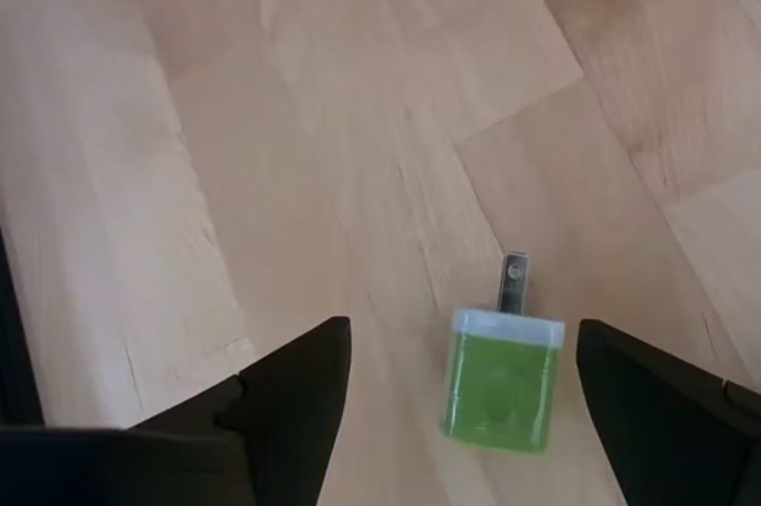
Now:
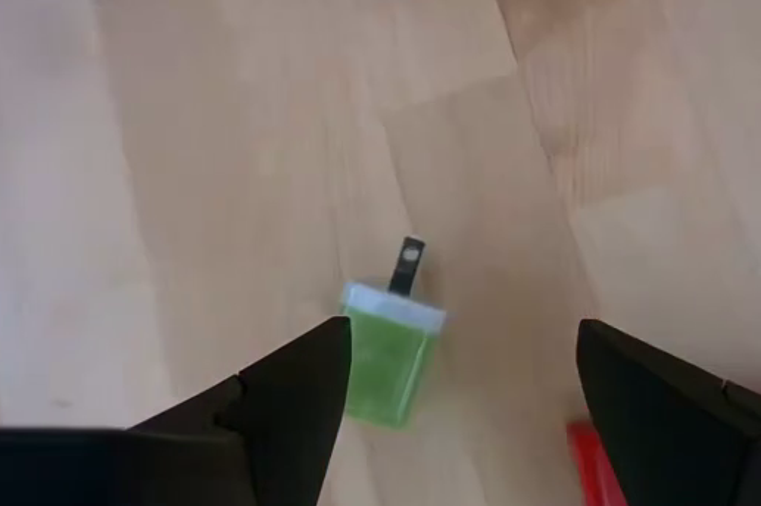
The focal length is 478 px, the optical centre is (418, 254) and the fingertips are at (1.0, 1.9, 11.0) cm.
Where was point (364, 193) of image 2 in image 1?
[447, 221]
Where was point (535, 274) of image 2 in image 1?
[640, 277]
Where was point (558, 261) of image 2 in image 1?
[663, 261]
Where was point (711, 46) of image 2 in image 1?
out of view
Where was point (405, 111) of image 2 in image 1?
[476, 135]
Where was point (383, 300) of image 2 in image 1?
[498, 321]
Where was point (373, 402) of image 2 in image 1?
[488, 424]
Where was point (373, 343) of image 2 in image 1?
[497, 365]
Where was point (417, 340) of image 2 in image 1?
[540, 357]
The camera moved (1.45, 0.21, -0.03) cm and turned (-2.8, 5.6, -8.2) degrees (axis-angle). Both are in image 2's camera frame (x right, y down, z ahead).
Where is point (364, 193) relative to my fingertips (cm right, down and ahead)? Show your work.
Match in image 1: (447, 221)
Lens distortion: small
Without the rotation = (447, 221) rotated by (2.8, -5.6, 8.2) degrees = (407, 199)
Parallax in x = 407 − 364 = 43 px
Pixels from centre = 407 − 418 = -11 px
Depth = (focal length × move right − pixels from centre × move ahead) / parallax = (478 × 1.45 − (-11) × (-0.03)) / 43 = (693.1 − 0.33) / 43 = 692.77 / 43 = 16.1 cm
Right of the camera = (x − centre x) × depth / focal length = (364 − 418) × 16.1 / 478 = -1.8 cm
Down from the camera = (y − centre y) × depth / focal length = (193 − 254) × 16.1 / 478 = -2.1 cm
From the fingertips = (right, down, depth) − fingertips = (-1.8, -2.1, 16.1) − (1.0, 1.9, 11.0) = (-2.8, -4.0, 5.1) cm
Would the fingertips close on that exact spot? no
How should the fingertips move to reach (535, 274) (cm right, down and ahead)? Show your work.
Match in image 1: (640, 277)
Lens distortion: small
Without the rotation = (640, 277) rotated by (2.8, -5.6, 8.2) degrees = (582, 280)
Parallax in x = 582 − 535 = 47 px
Pixels from centre = 582 − 418 = 164 px
Depth = (focal length × move right − pixels from centre × move ahead) / parallax = (478 × 1.45 − 164 × (-0.03)) / 47 = (693.1 − (-4.92)) / 47 = 698.02 / 47 = 14.9 cm
Right of the camera = (x − centre x) × depth / focal length = (535 − 418) × 14.9 / 478 = 3.6 cm
Down from the camera = (y − centre y) × depth / focal length = (274 − 254) × 14.9 / 478 = 0.6 cm
From the fingertips = (right, down, depth) − fingertips = (3.6, 0.6, 14.9) − (1.0, 1.9, 11.0) = (2.6, -1.3, 3.9) cm
Would the fingertips close on that exact spot? no
